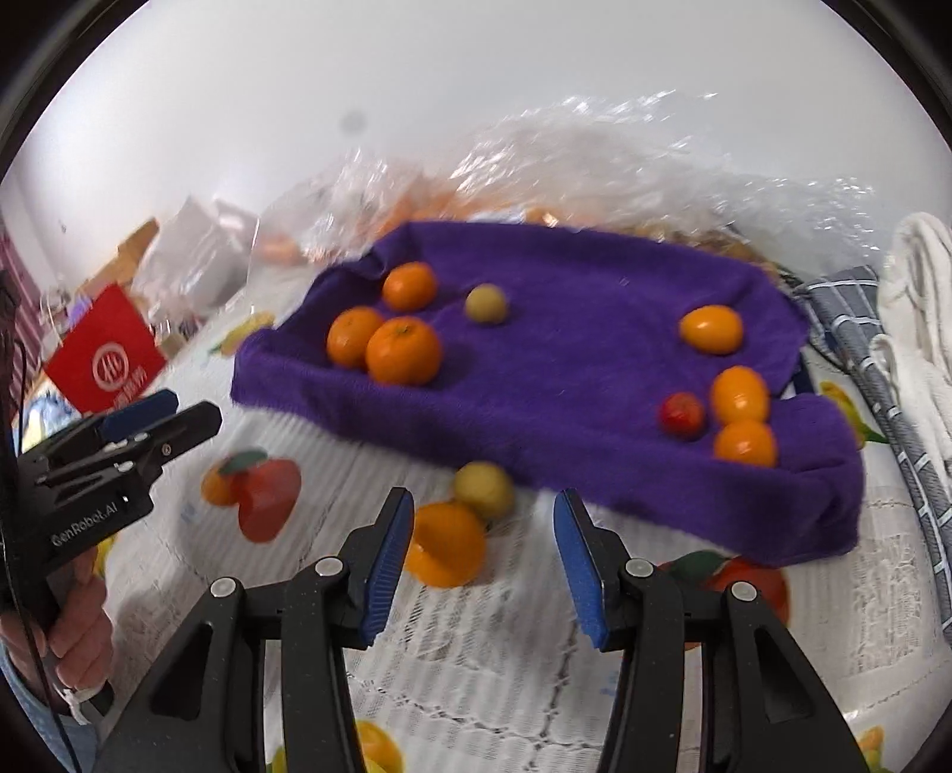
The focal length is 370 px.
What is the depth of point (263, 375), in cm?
19.8
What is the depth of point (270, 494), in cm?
17.5
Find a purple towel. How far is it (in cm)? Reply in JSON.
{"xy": [557, 393], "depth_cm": 19.6}
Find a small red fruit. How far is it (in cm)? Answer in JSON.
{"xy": [682, 417], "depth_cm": 15.7}
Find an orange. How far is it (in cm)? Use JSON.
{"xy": [404, 352], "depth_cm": 18.8}
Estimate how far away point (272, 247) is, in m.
0.360
